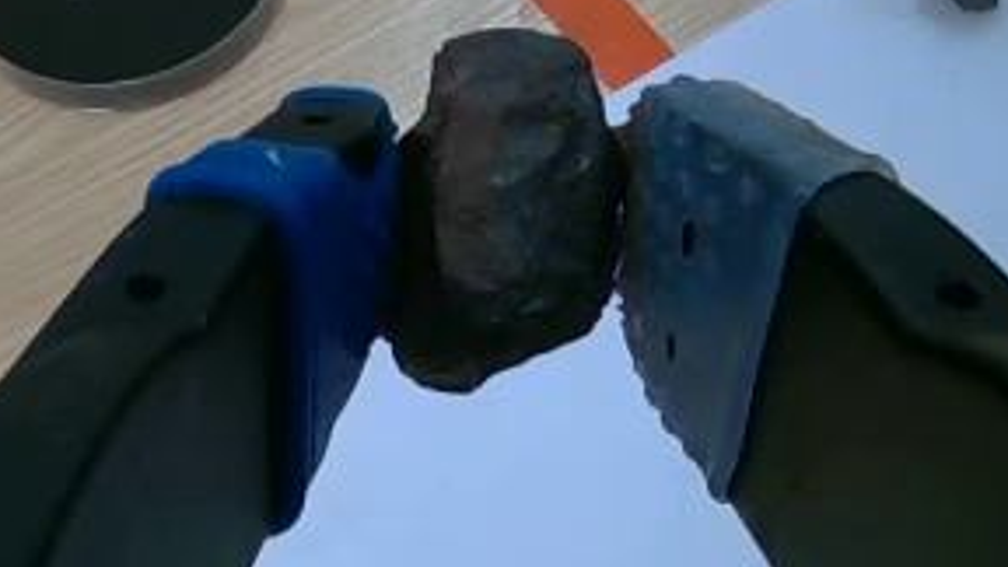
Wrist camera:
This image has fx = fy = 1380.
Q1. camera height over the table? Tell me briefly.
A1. It's 292 millimetres up.

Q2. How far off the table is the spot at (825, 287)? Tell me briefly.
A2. Its height is 192 millimetres.

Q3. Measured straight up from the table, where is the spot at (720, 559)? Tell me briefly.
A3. It's 0 millimetres up.

